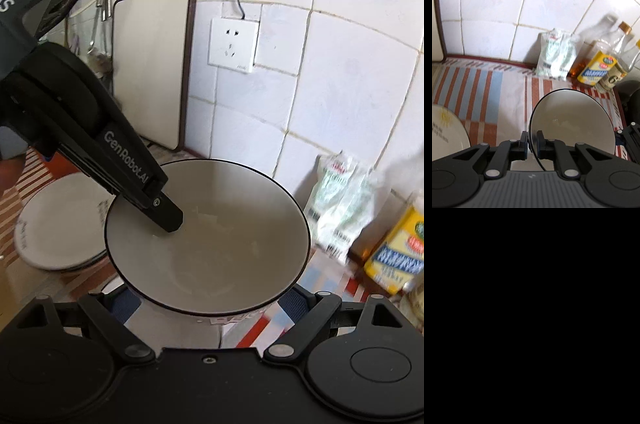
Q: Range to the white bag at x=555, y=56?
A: Roughly 355 mm from the viewpoint.
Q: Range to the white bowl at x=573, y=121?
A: Roughly 178 mm from the viewpoint.
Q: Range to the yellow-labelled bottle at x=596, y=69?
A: Roughly 353 mm from the viewpoint.
